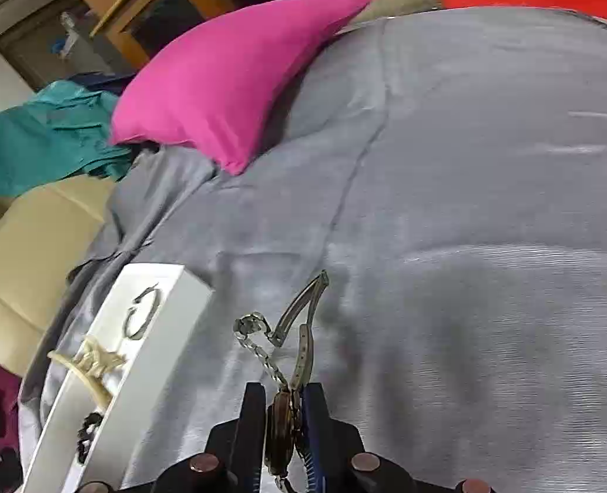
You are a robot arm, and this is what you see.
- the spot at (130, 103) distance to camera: 543 millimeters
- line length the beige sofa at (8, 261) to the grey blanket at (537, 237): 793 millimeters
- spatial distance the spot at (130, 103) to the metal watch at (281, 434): 612 millimeters
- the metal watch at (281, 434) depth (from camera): 105 millimeters
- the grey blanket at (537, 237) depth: 201 millimeters
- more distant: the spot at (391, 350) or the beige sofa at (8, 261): the beige sofa at (8, 261)
